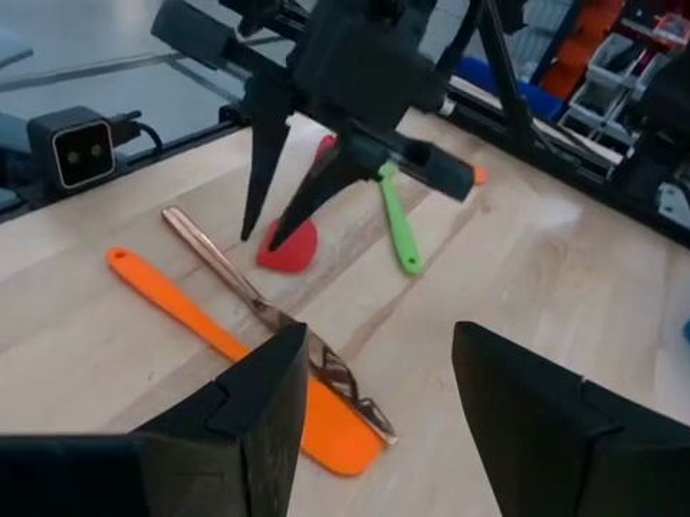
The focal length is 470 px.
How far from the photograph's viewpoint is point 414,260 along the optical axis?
0.38 m

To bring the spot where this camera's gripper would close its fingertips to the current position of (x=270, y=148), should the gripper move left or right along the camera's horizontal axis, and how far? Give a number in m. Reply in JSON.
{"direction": "left", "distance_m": 0.048}

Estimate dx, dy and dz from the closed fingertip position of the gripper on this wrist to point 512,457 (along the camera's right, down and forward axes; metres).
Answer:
(0.020, 0.015, -0.030)

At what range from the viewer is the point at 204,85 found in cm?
234.8

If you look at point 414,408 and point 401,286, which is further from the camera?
point 401,286

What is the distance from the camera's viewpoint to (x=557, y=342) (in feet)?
1.18

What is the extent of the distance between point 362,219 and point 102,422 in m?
0.26

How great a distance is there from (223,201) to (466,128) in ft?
1.20

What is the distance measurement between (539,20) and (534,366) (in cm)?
263.1

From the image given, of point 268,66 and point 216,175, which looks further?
point 216,175

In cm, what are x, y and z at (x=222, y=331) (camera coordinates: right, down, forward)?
(-7.5, 4.4, 28.3)

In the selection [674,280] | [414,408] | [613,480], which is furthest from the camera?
[674,280]

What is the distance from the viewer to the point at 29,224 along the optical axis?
0.30m

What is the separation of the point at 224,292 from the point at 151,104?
206.2 centimetres

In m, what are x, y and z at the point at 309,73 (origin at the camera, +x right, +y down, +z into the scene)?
(-0.018, -0.093, 0.234)

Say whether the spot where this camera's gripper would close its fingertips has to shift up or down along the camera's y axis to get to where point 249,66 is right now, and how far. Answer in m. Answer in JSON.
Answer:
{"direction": "up", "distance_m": 0.117}

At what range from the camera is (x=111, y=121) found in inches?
13.28

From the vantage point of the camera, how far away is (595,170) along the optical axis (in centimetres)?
58.0

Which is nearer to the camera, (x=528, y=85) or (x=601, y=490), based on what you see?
(x=601, y=490)

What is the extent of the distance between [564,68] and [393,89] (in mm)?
2404

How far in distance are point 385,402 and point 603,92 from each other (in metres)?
2.21

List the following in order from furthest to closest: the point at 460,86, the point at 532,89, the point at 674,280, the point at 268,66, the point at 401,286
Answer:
1. the point at 532,89
2. the point at 460,86
3. the point at 674,280
4. the point at 401,286
5. the point at 268,66

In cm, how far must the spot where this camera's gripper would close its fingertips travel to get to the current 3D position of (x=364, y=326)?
21.1

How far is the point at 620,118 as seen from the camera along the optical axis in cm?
204.8

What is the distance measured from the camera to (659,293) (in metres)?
0.45

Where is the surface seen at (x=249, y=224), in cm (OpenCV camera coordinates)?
(-5.5, -1.9, 26.9)

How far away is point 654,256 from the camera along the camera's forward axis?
1.647 feet
